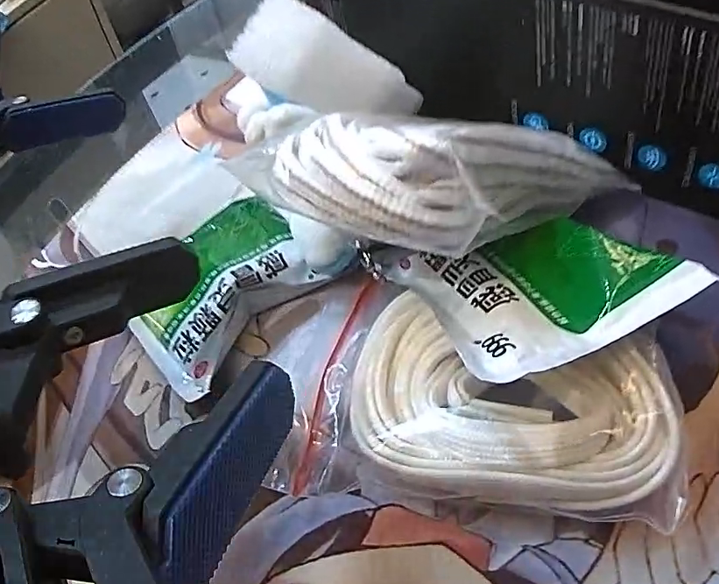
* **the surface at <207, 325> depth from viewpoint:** 0.17 meters
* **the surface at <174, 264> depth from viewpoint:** 0.14 meters
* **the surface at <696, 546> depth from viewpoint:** 0.10 meters
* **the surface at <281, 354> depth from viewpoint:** 0.17 meters
